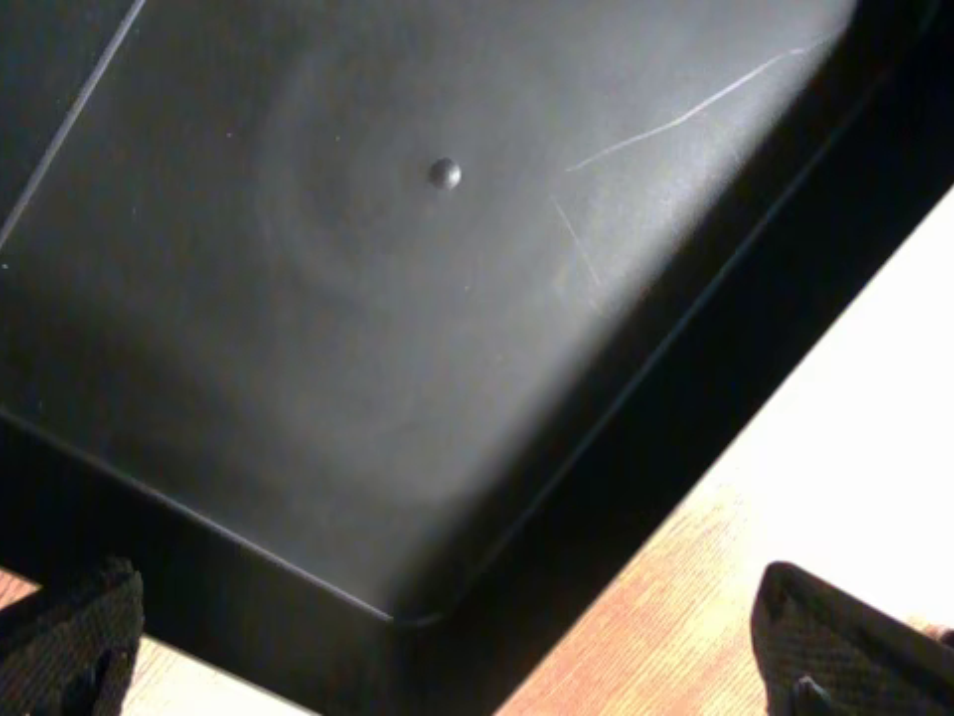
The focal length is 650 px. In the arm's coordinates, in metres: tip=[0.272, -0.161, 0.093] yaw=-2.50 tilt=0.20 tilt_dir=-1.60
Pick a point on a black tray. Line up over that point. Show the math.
Black tray: at (326, 291)
Where the gripper would land: (402, 384)
Gap right in the image ≈ -0.020 m
Gap up in the image ≈ 0.028 m
Image right, in the arm's axes = (cos(yaw), sin(yaw)) = (cos(-2.50), sin(-2.50)) = (-0.801, -0.598)
Image up, in the arm's axes = (-sin(yaw), cos(yaw)) = (0.598, -0.801)
Move = gap right × image right + gap up × image up = -0.020 × (-0.801, -0.598) + 0.028 × (0.598, -0.801) = (0.033, -0.010) m
New position = tip + move = (0.272, -0.161) + (0.033, -0.010) = (0.305, -0.171) m
Length of the move = √(0.033² + (-0.010)²) = 0.034 m
Already lined up (within 0.02 m)? 0.034 ≥ 0.02, so no
